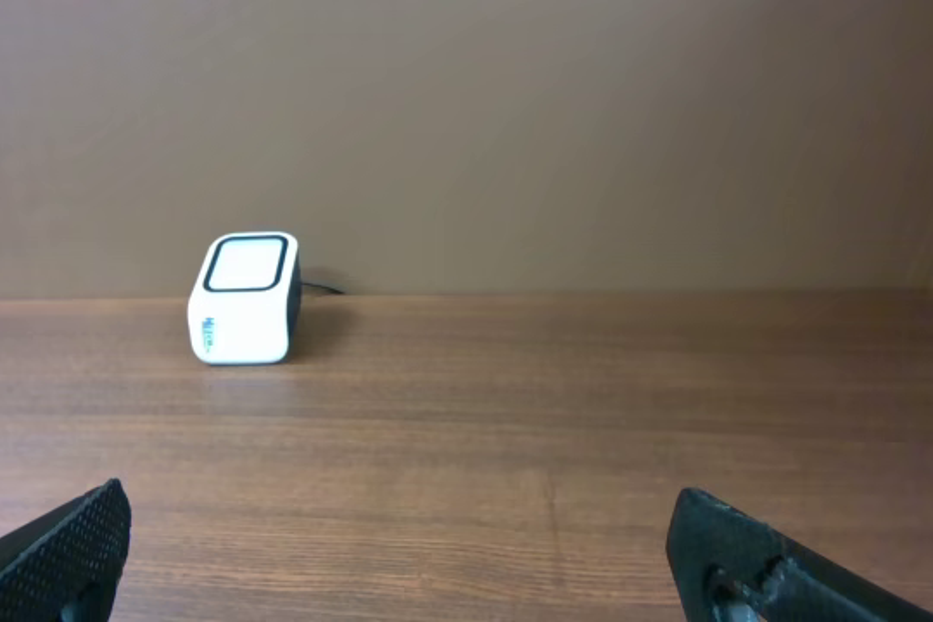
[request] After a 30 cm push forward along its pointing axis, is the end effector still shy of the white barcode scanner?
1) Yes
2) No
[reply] 1
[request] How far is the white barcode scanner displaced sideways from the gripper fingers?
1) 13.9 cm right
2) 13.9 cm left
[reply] 2
